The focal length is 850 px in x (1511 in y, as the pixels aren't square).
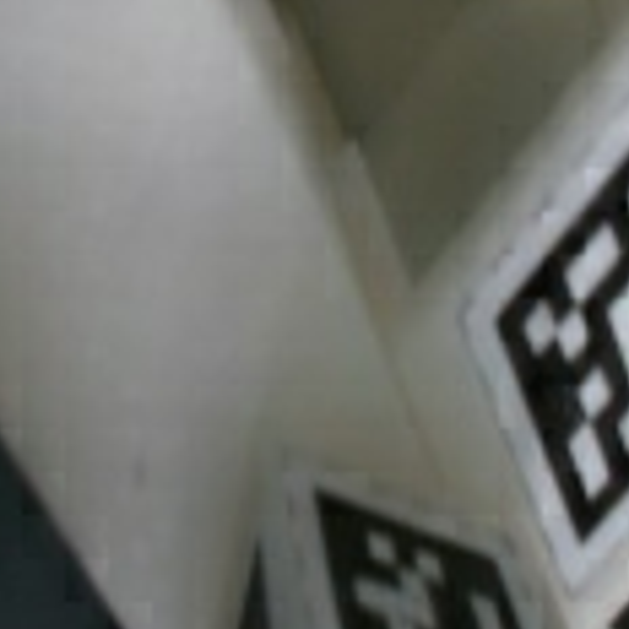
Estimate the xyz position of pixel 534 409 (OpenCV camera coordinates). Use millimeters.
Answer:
(23, 6, 88)

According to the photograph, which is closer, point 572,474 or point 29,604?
point 572,474

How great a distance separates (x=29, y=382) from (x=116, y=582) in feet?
0.046

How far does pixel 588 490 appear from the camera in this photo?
91 millimetres

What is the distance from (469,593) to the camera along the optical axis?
79 mm

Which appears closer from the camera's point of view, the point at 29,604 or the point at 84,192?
the point at 84,192

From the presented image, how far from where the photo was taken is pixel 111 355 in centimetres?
7.9

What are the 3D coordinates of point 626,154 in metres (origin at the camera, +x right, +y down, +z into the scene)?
(0.031, -0.009, 0.084)

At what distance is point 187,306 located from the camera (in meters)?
0.079

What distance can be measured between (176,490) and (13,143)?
24mm

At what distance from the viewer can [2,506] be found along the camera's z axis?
191mm

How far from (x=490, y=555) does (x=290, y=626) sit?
24mm

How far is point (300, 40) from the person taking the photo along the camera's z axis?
17.1 cm

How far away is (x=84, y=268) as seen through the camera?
77mm

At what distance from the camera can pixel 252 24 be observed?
0.249 feet

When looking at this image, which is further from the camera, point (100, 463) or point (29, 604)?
point (29, 604)

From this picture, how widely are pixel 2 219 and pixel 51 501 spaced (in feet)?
0.052

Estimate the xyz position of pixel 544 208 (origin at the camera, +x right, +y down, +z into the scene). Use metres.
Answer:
(0.023, -0.006, 0.084)

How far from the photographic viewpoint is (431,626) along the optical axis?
7.4 cm
